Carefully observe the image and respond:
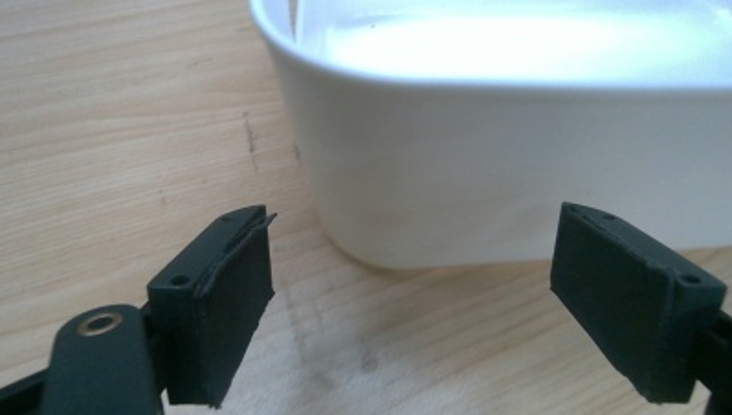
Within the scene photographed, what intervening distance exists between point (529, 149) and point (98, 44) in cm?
27.2

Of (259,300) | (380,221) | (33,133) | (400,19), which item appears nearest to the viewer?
(259,300)

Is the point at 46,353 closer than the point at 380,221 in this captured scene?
No

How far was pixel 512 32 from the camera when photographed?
0.804 feet

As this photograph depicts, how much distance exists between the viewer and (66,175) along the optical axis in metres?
0.184

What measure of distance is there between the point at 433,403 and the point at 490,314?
38 millimetres

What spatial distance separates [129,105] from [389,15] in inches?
6.36

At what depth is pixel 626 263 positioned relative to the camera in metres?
0.074

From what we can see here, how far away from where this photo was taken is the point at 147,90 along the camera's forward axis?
0.218 meters

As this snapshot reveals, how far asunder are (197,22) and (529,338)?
264 mm

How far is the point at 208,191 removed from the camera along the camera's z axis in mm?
178

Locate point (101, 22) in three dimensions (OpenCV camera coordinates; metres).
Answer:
(-0.173, -0.121, 0.259)

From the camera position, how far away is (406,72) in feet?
0.743

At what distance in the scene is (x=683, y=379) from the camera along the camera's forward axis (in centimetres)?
6.8

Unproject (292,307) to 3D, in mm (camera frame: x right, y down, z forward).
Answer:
(-27, 37, 147)

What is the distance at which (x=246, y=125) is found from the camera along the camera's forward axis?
0.663 feet

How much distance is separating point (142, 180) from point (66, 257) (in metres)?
0.043

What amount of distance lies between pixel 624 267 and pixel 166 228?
162 mm

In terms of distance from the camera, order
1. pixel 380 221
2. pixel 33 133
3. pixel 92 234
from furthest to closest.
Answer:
pixel 33 133
pixel 92 234
pixel 380 221

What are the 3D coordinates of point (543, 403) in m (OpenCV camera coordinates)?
(0.058, 0.063, 0.127)

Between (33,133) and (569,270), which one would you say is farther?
(33,133)

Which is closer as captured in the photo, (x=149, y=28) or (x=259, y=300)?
(x=259, y=300)

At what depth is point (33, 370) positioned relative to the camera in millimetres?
135
